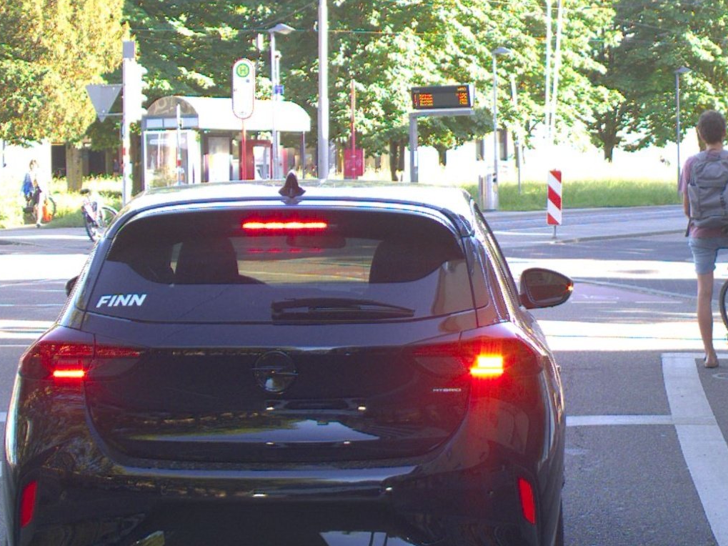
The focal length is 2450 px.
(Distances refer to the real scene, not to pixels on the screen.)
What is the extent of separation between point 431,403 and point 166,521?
82 centimetres

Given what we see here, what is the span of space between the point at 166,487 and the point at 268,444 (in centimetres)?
32

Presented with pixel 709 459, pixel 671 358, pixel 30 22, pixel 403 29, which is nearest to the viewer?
pixel 709 459

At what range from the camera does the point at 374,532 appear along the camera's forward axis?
273 inches

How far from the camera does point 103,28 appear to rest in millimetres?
63802

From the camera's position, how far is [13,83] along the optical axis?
6290 cm

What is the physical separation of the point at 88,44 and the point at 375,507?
5728 centimetres

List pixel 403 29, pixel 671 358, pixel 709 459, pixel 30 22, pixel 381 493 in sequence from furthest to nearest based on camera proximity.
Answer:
pixel 403 29 → pixel 30 22 → pixel 671 358 → pixel 709 459 → pixel 381 493

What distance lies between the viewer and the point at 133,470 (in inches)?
273

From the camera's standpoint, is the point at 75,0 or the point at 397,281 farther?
the point at 75,0

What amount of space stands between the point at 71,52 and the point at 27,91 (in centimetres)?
160

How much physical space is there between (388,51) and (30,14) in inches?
653

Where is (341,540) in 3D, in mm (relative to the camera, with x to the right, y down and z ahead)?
(-63, 751, 6940)

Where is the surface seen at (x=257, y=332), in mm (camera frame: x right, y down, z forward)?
(-303, 168, 6995)

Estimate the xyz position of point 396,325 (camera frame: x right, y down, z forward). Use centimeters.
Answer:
(10, 15, 708)

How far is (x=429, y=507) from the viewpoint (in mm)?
6969

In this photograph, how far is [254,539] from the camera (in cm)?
694

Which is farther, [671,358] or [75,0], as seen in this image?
[75,0]

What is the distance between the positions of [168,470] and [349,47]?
228ft

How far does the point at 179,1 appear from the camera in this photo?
77.9 metres

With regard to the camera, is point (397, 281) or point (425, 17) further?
point (425, 17)

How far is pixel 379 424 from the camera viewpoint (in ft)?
23.0

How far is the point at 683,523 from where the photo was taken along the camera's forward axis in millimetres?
10428
